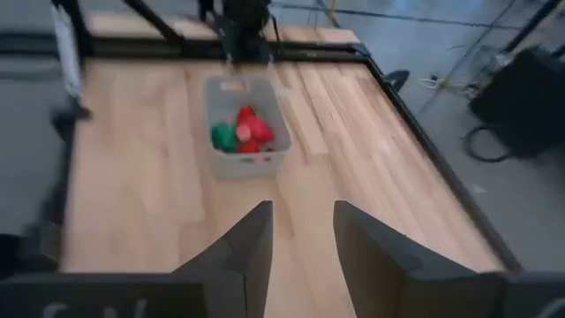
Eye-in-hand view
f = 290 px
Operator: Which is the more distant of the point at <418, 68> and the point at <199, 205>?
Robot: The point at <418, 68>.
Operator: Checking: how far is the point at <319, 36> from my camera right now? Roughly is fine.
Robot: 87 centimeters.
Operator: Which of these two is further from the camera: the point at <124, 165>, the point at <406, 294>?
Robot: The point at <124, 165>.
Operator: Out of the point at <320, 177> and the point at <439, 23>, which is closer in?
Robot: The point at <320, 177>.
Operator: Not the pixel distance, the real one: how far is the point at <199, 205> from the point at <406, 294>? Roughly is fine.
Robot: 45 centimeters.
